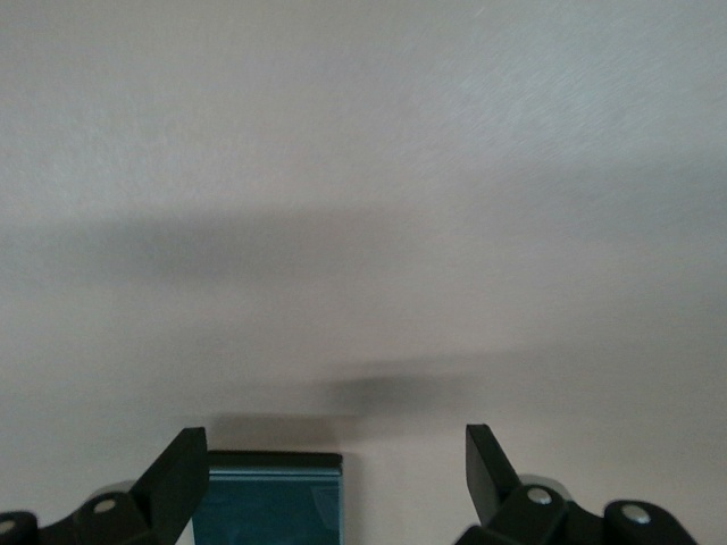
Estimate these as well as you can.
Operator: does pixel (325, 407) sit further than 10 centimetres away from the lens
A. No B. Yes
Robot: B.
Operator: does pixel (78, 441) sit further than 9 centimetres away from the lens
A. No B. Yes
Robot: B.
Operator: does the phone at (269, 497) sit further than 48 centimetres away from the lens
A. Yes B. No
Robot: B.
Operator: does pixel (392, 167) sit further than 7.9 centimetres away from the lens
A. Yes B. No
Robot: A.
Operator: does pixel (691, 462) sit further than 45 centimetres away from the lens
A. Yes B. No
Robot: B.
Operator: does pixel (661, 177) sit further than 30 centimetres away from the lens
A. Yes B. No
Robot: B.
